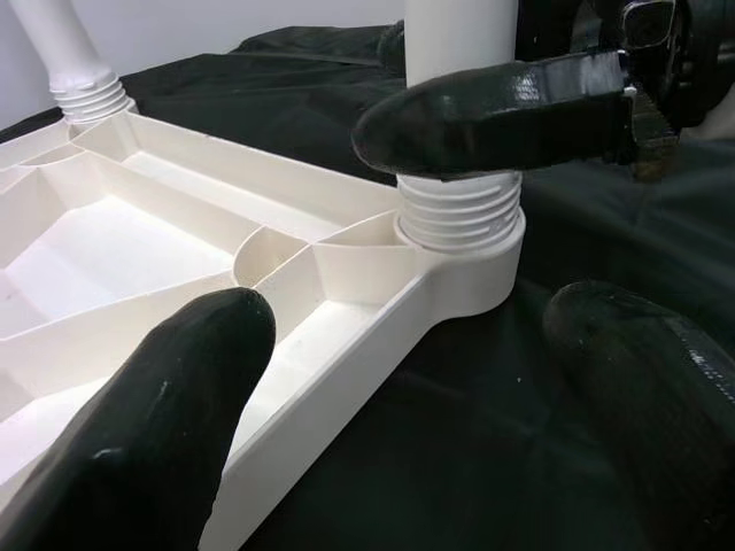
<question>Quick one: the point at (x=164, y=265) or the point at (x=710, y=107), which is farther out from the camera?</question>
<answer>the point at (x=164, y=265)</answer>
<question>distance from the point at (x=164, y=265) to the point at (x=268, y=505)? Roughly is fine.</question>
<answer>approx. 16 cm</answer>
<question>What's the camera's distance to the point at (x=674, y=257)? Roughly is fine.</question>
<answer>approx. 23 cm</answer>
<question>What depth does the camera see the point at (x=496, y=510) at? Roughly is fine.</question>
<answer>approx. 15 cm</answer>
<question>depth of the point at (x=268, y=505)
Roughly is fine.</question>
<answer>approx. 15 cm</answer>
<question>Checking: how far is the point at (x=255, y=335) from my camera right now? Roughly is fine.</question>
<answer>approx. 9 cm</answer>
